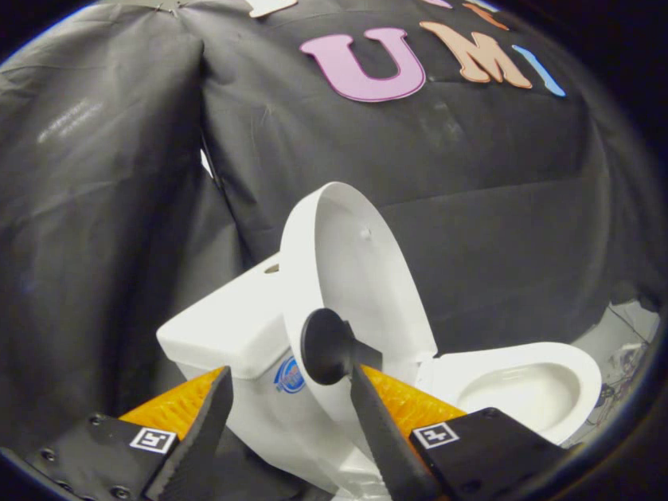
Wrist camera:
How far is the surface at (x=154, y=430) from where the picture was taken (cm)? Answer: 5.1 centimetres
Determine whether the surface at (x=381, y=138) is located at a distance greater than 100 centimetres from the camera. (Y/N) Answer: N
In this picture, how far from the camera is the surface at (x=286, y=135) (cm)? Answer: 57.6 centimetres
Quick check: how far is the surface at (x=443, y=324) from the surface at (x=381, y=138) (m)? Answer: 0.600 metres
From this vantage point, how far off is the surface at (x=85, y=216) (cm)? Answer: 24.0 centimetres
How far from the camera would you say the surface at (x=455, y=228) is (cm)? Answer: 63.5 centimetres
